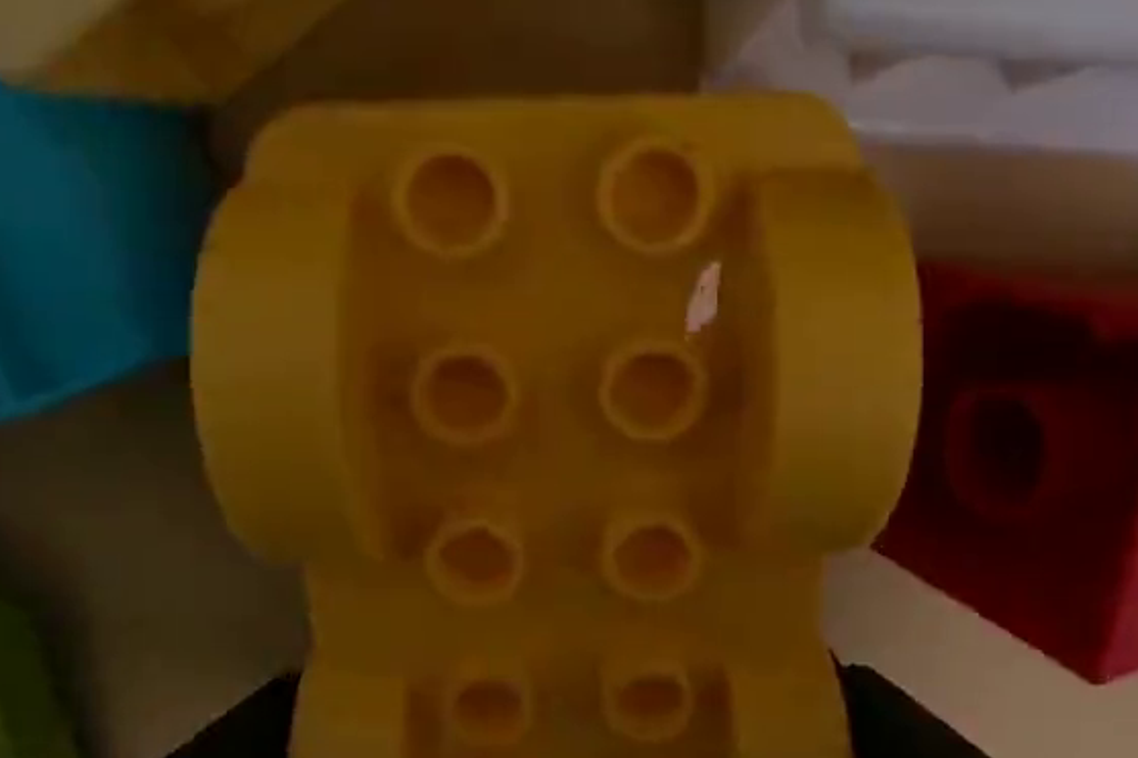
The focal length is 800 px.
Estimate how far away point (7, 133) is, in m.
0.065
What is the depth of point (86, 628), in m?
0.103
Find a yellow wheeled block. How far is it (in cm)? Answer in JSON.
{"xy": [560, 374], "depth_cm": 7.0}
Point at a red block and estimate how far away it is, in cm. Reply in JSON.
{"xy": [1051, 509], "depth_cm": 7.1}
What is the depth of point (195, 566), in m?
0.101
